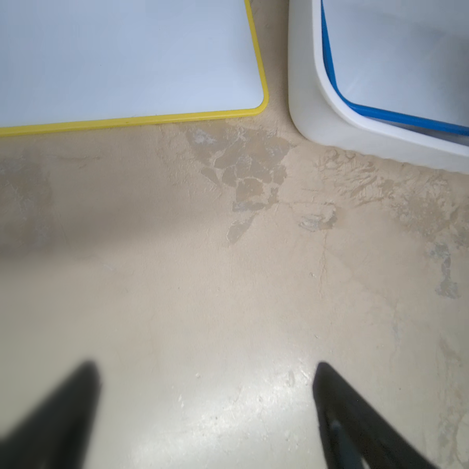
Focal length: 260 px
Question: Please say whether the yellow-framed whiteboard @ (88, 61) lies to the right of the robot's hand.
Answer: no

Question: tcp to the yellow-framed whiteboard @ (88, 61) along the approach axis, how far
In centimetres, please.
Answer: about 21.3 cm

